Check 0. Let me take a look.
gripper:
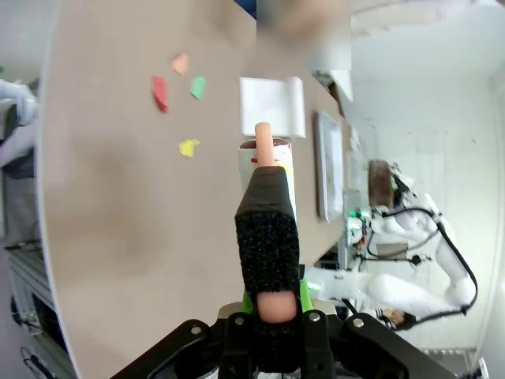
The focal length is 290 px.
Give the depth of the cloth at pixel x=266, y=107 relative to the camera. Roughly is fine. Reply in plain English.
Estimated at 49 cm.
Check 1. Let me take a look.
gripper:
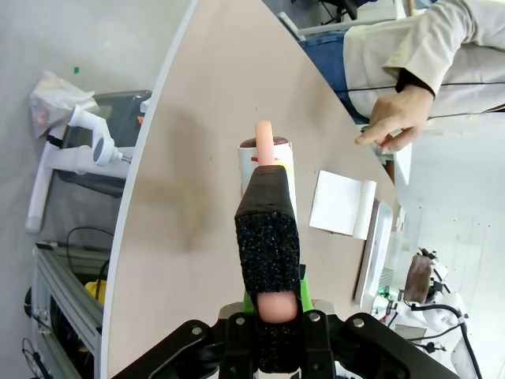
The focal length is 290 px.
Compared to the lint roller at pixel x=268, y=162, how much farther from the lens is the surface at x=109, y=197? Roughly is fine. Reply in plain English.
88 cm behind.
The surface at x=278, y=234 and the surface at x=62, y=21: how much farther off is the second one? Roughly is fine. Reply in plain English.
Depth difference is 66 cm.
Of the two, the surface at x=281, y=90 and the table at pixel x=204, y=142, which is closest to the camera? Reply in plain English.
Looks like the table at pixel x=204, y=142.
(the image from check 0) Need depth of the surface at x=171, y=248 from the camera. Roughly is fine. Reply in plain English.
That's 34 cm.
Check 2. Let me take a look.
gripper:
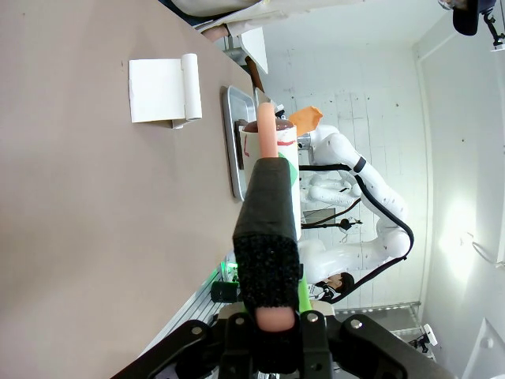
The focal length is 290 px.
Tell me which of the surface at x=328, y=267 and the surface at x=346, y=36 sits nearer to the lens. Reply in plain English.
It's the surface at x=328, y=267.
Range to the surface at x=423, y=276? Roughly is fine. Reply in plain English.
Maybe 362 cm.
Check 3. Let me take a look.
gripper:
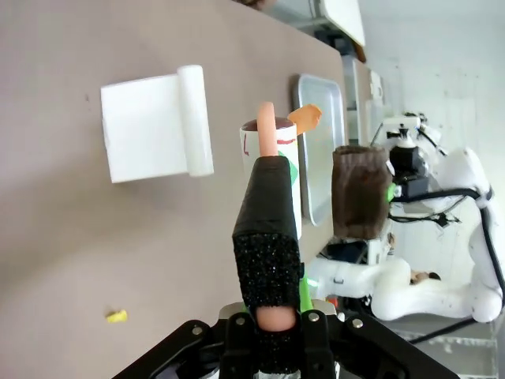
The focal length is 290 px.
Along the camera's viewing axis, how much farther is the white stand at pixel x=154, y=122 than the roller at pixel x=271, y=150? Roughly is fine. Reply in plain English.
11 cm, approximately.
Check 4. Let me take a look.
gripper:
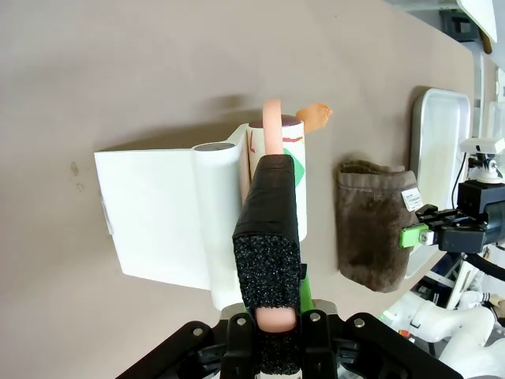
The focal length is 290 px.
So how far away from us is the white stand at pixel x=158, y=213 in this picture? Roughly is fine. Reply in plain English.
The white stand at pixel x=158, y=213 sits about 18 cm away.
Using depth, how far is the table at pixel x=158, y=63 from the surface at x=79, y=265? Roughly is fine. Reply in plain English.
17 cm or so.
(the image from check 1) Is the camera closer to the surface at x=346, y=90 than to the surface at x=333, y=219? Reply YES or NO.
NO
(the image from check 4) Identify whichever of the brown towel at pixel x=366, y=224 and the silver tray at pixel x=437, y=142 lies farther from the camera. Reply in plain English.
The silver tray is more distant.
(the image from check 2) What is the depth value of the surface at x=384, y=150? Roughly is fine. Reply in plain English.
It's 354 cm away.
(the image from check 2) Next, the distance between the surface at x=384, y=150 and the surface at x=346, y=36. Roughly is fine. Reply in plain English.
I get 160 cm.
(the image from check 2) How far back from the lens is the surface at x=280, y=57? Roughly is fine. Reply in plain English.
The surface at x=280, y=57 sits about 361 cm away.
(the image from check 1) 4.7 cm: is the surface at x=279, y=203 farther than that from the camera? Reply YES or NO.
YES
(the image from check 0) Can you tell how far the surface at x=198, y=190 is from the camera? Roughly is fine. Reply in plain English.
The surface at x=198, y=190 sits about 38 cm away.
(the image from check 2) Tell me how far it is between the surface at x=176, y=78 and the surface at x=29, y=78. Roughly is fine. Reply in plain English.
That's roughly 24 cm.
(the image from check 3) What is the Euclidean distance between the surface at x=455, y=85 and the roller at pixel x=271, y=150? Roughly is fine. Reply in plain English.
360 cm
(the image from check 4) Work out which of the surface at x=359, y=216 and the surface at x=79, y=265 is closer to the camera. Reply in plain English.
I'd say the surface at x=79, y=265.
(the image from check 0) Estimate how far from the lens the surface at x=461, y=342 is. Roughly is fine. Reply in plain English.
That's 297 cm.
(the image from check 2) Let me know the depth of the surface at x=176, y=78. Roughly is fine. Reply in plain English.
I'd estimate 42 cm.
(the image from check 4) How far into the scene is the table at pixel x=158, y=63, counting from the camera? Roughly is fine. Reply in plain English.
It's about 19 cm away.
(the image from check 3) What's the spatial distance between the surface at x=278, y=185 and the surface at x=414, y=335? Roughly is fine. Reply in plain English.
The distance is about 397 cm.
